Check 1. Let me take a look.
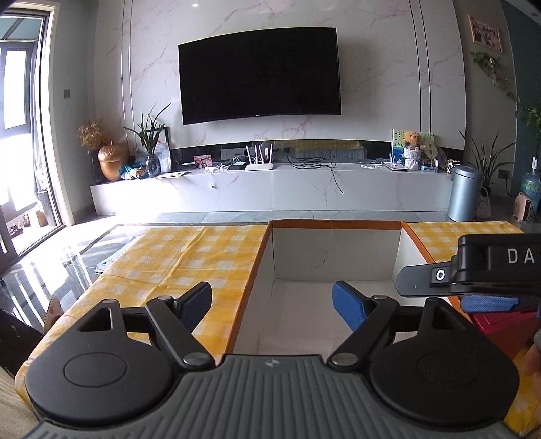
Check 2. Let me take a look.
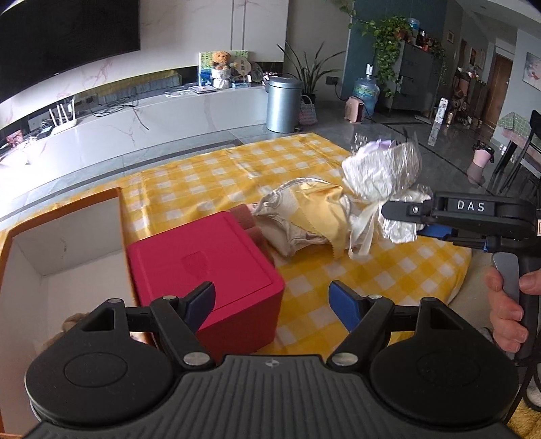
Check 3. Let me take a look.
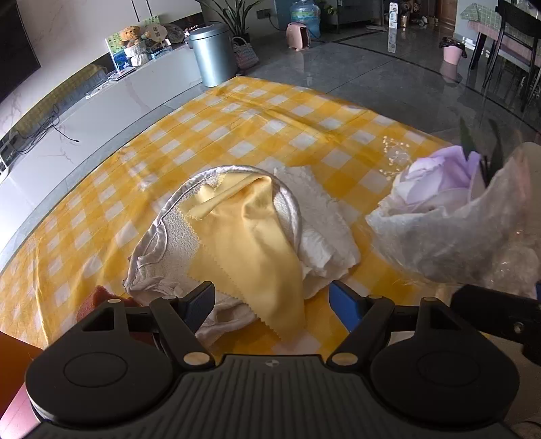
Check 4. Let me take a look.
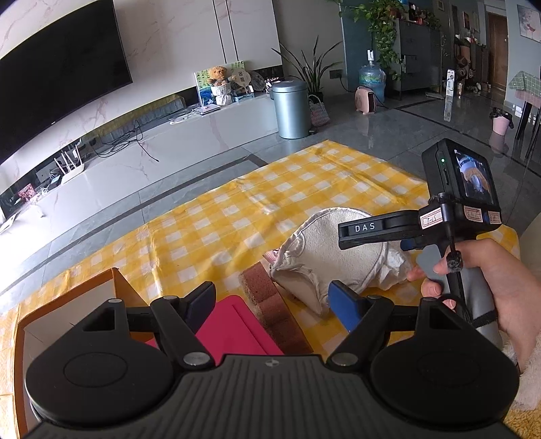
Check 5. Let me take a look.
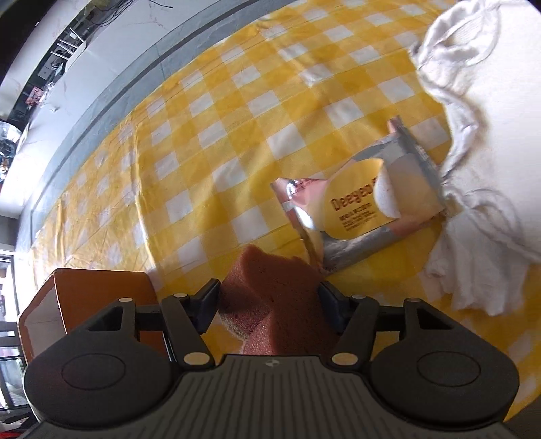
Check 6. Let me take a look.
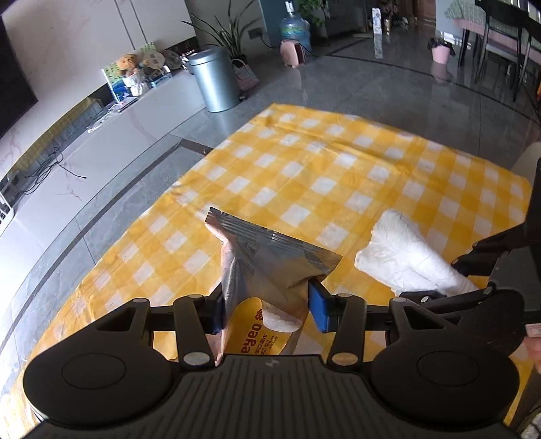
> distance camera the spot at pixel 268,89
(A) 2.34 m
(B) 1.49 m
B
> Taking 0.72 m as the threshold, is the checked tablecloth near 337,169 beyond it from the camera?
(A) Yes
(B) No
B
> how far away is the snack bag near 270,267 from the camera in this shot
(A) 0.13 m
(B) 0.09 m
A
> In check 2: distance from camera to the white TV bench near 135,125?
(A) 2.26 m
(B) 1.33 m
B
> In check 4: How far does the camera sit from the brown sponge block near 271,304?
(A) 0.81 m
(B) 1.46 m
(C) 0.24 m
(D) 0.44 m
C
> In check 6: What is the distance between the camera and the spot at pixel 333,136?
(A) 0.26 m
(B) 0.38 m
B
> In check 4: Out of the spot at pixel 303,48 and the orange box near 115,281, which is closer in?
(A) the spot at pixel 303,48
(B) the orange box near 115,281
B
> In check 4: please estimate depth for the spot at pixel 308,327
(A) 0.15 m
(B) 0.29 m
B
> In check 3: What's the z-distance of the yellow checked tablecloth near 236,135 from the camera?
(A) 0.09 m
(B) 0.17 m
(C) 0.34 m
C
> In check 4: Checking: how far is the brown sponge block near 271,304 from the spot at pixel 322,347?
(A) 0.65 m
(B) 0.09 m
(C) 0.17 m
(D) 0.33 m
B
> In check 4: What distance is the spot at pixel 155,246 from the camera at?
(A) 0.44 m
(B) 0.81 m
A
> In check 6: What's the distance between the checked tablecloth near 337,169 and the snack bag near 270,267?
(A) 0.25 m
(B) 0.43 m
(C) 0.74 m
A
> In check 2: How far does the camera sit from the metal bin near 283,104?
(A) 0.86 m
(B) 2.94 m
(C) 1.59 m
C
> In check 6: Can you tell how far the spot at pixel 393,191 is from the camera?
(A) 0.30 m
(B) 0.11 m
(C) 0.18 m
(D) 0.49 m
A
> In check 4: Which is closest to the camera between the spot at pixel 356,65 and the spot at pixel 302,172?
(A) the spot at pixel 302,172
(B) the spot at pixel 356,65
A
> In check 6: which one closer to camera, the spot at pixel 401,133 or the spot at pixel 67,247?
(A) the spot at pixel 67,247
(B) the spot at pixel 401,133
B
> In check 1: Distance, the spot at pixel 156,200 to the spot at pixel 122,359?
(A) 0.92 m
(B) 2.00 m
B
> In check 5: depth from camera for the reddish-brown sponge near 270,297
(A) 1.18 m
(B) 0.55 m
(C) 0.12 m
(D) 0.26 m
C
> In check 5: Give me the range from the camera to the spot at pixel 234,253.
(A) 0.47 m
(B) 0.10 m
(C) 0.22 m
C
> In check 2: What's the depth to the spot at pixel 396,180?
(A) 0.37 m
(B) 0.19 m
B
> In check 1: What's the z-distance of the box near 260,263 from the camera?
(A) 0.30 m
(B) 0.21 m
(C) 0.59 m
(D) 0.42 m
A
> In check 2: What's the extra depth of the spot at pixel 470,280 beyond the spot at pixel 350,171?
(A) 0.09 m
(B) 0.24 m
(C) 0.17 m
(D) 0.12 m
C
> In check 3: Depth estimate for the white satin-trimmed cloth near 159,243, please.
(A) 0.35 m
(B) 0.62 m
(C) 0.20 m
C
